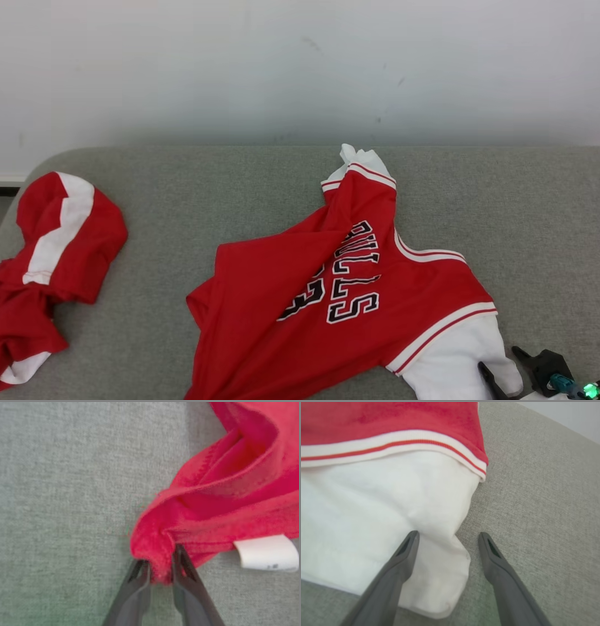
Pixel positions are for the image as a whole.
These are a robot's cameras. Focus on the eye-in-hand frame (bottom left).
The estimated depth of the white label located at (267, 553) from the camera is 3.9 in.
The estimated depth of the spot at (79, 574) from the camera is 3.5 in.
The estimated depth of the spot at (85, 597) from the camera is 3.5 in.
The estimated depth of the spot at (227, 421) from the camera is 4.7 in.
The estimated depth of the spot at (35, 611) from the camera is 3.3 in.
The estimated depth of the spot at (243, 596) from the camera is 4.1 in.
